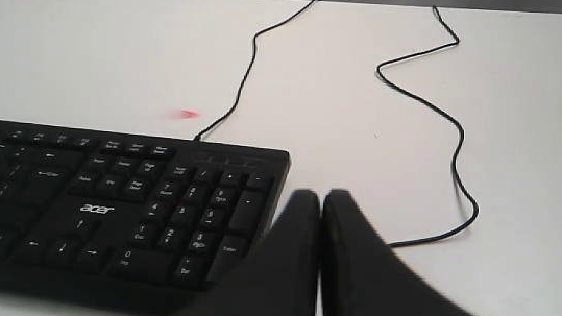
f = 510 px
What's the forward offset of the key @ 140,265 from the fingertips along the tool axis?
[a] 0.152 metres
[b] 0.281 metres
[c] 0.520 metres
a
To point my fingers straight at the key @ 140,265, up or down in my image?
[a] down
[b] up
a
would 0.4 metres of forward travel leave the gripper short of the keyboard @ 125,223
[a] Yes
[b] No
b
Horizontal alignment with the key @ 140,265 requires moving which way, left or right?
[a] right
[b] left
b
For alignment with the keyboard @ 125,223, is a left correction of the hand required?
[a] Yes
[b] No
a
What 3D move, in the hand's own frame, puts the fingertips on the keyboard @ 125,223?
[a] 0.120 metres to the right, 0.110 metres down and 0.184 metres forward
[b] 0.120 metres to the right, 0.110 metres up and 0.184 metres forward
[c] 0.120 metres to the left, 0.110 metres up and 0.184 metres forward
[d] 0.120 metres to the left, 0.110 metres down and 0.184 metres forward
d
